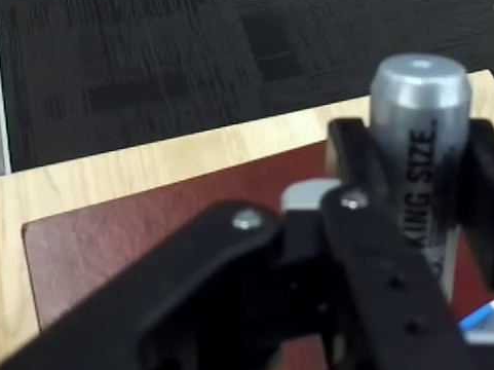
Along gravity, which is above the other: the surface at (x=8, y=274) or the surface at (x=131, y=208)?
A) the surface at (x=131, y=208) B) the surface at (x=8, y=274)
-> A) the surface at (x=131, y=208)
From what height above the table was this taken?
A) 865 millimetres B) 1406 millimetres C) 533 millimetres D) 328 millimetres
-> D) 328 millimetres
